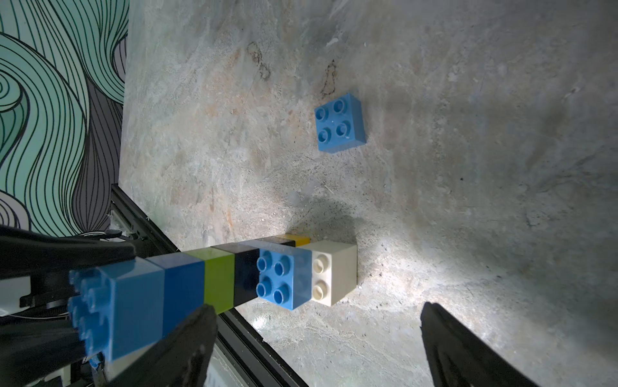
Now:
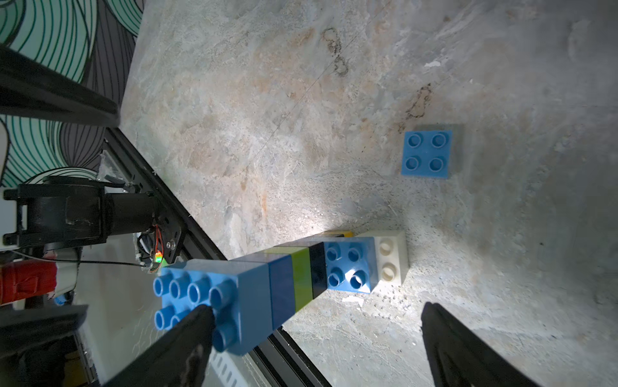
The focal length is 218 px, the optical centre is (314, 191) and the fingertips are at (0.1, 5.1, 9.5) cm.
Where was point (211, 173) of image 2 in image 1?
[187, 204]
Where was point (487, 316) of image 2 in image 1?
[432, 272]
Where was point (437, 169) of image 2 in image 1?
[342, 133]
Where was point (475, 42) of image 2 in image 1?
[360, 8]
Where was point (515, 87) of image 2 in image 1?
[401, 35]
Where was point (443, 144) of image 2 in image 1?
[343, 108]
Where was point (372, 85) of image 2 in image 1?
[290, 79]
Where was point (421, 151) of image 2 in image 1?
[328, 122]
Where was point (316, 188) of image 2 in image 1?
[266, 189]
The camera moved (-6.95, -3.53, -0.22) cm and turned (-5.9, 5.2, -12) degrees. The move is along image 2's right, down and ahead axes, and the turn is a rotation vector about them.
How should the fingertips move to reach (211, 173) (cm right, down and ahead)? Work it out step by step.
Same point in image 1: (187, 204)
Lens distortion: small
With the camera's turn undone = (187, 204) rotated by (5.9, -5.2, 12) degrees = (161, 151)
Disparity in x = 161 - 211 = -50 px
Pixels from centre = 161 - 314 = -153 px
Depth = (focal length × move right - pixels from centre × move ahead) / disparity = (218 × (-6.95) - (-153) × (-0.22)) / (-50) = (-1515.1 - 33.66) / (-50) = -1548.76 / (-50) = 31.0 cm
Right of the camera ≈ -14.7 cm
Down from the camera ≈ -2.3 cm
From the fingertips = (right, down, depth) - fingertips = (-14.7, -2.3, 31.0) - (0.1, 5.1, 9.5) = (-14.8, -7.4, 21.5) cm
Would the fingertips close on that exact spot? no
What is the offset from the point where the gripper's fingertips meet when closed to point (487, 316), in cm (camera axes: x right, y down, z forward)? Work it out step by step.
Same point in image 1: (432, 272)
Lens distortion: small
With the camera's turn undone = (432, 272) rotated by (5.9, -5.2, 12) degrees = (389, 264)
Disparity in x = 389 - 487 = -98 px
Pixels from centre = 389 - 314 = 75 px
Depth = (focal length × move right - pixels from centre × move ahead) / disparity = (218 × (-6.95) - 75 × (-0.22)) / (-98) = (-1515.1 - (-16.5)) / (-98) = -1498.6 / (-98) = 15.3 cm
Right of the camera ≈ 12.2 cm
Down from the camera ≈ 8.2 cm
From the fingertips = (right, down, depth) - fingertips = (12.2, 8.2, 15.3) - (0.1, 5.1, 9.5) = (12.1, 3.1, 5.8) cm
Would the fingertips close on that exact spot? no
